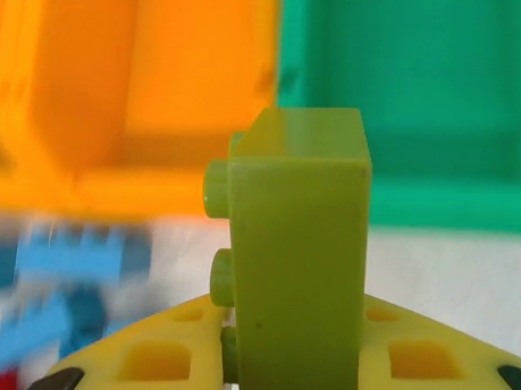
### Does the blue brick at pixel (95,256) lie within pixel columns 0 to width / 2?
Yes

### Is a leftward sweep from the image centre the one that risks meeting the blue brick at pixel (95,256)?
Yes

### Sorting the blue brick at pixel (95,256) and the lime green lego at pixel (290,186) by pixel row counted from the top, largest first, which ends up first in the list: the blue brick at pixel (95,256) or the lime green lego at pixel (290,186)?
The blue brick

